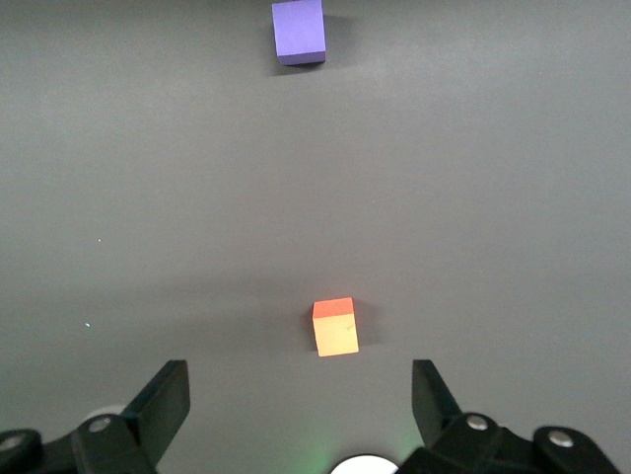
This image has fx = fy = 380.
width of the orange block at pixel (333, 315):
58 mm
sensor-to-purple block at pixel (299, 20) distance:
465 mm
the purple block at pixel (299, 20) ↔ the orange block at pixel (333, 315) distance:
393 mm
